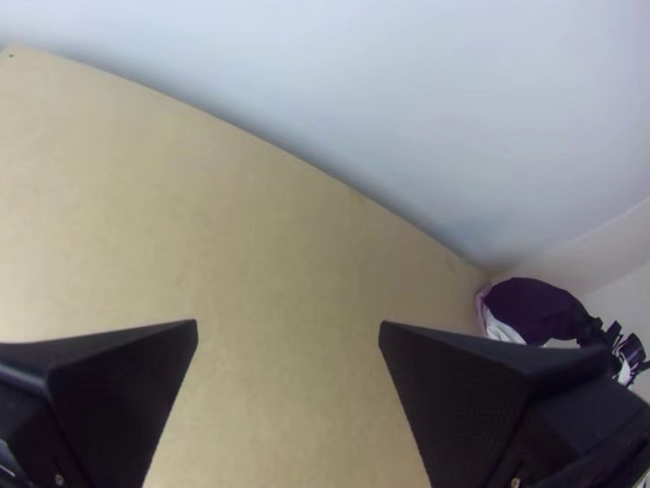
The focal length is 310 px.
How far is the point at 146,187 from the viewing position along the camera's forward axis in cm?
27.4

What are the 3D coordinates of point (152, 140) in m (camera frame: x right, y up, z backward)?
(-0.190, 0.118, -0.296)

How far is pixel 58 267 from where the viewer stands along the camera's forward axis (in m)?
0.188

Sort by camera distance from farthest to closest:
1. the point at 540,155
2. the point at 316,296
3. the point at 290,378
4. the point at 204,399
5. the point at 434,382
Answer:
the point at 540,155 → the point at 316,296 → the point at 290,378 → the point at 204,399 → the point at 434,382

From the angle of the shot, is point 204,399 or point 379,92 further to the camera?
point 379,92

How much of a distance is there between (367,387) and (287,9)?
20.49 inches

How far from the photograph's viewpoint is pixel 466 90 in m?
0.458

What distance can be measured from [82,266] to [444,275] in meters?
0.633

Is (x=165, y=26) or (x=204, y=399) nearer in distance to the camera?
(x=204, y=399)

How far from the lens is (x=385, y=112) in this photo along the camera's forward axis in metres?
0.506

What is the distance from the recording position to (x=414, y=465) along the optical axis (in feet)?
1.220

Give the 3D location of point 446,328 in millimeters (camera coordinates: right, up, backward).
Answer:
(240, -162, -562)

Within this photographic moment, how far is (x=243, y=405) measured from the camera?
256 millimetres

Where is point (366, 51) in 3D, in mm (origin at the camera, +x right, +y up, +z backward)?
(72, 289, -406)

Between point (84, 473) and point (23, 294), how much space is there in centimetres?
22.9

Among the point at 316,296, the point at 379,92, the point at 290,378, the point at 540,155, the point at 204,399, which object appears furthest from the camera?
the point at 540,155

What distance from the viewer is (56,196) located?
203mm

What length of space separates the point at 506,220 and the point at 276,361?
0.797 metres

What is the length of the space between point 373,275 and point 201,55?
0.429 m

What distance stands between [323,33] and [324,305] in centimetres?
37.9

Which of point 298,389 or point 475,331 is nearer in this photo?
point 298,389

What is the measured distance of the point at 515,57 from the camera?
385 millimetres

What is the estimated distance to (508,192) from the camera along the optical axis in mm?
693
